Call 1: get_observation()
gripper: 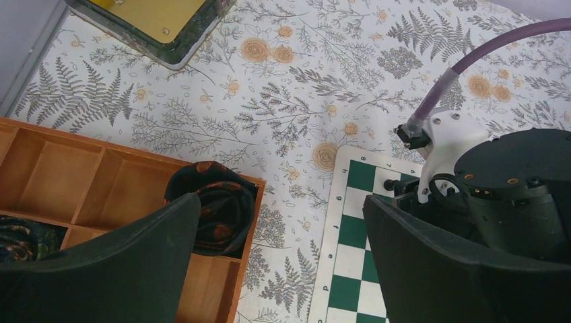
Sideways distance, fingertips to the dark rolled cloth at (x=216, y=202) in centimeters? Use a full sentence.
Measured sideways from the fingers, the position of the dark rolled cloth at (x=216, y=202) is 7.1 cm left.

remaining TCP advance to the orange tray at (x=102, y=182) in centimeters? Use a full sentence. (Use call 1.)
Only counting the approach direction, the orange tray at (x=102, y=182) is forward of the fingertip plane by 10.0 cm.

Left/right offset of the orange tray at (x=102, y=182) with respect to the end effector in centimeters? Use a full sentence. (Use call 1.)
The TCP must translate sideways to align with the orange tray at (x=102, y=182), by 19.5 cm left.

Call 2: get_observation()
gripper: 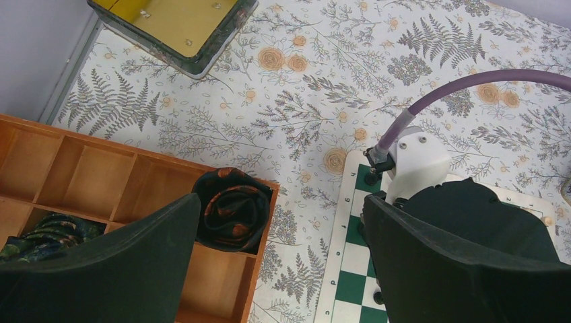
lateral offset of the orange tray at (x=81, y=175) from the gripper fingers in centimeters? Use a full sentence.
The left/right displacement of the orange tray at (x=81, y=175) relative to the tool tip is 26.0 cm left.

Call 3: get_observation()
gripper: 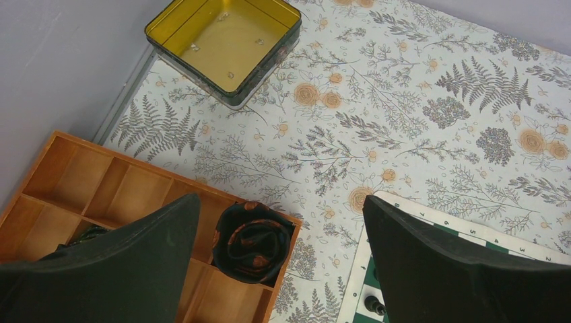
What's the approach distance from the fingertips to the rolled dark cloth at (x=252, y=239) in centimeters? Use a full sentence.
The approach-axis offset between the TCP and the rolled dark cloth at (x=252, y=239) is 7.2 cm.

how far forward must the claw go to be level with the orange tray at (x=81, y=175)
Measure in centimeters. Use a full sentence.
The approach-axis offset between the TCP and the orange tray at (x=81, y=175) is 16.6 cm.

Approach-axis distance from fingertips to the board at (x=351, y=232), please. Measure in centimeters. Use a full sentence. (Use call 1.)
The board at (x=351, y=232) lies ahead of the gripper tips, along the gripper axis, by 8.8 cm.

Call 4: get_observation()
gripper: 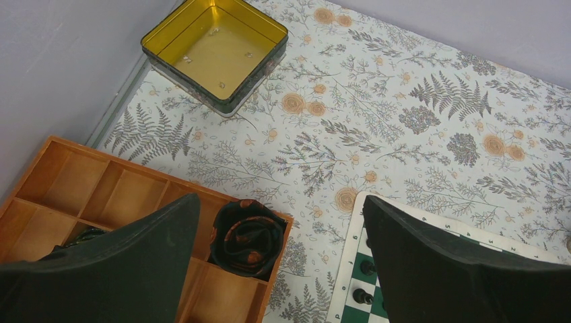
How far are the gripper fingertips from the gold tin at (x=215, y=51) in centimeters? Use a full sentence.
The gold tin at (x=215, y=51) sits 43.2 cm from the gripper's fingertips.

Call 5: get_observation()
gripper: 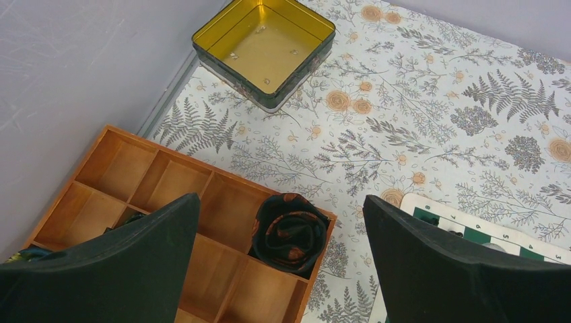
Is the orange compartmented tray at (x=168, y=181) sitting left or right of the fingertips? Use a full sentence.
With the gripper as reference, the orange compartmented tray at (x=168, y=181) sits to the left.

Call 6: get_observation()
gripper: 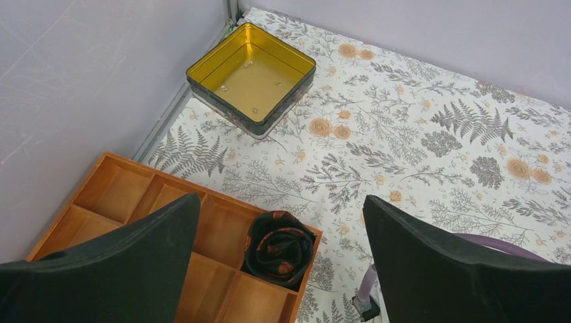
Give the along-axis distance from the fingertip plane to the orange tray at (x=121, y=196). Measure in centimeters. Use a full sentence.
The forward distance from the fingertips along the gripper's pointing direction to the orange tray at (x=121, y=196) is 16.7 cm.

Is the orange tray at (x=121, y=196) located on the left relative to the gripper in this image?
Yes

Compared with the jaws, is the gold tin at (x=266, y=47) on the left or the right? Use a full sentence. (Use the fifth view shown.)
Compared with the jaws, the gold tin at (x=266, y=47) is off to the left.

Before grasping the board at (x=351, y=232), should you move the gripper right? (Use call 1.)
Yes

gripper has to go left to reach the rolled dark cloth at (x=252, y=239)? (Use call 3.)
Yes

